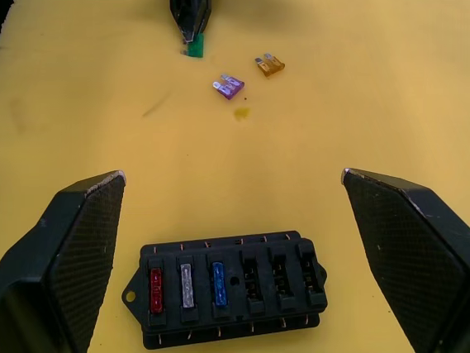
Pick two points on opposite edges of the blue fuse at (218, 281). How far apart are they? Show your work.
Physical size ~ 2.0 cm
Opposite edges: (217, 262), (221, 307)
Apparent size = sqrt((221 - 217)**2 + (307 - 262)**2) = 45 px
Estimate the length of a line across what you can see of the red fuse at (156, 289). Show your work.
Physical size ~ 2.0 cm
Opposite edges: (156, 268), (156, 313)
Apparent size = 313 - 268 = 45 px
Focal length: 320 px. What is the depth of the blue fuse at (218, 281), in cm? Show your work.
Depth = focal length * physical size / apparent size = 320 * 2.0 / 45 = 14.2 cm
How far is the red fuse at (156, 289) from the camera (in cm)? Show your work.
Depth = focal length * physical size / apparent size = 320 * 2.0 / 45 = 14.2 cm
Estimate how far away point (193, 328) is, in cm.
14.8
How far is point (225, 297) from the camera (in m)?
0.147
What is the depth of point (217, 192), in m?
0.201
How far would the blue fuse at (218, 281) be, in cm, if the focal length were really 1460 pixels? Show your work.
Depth = focal length * physical size / apparent size = 1460 * 2.0 / 45 = 64.9 cm
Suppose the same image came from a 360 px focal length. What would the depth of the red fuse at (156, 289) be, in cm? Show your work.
Depth = focal length * physical size / apparent size = 360 * 2.0 / 45 = 16.0 cm
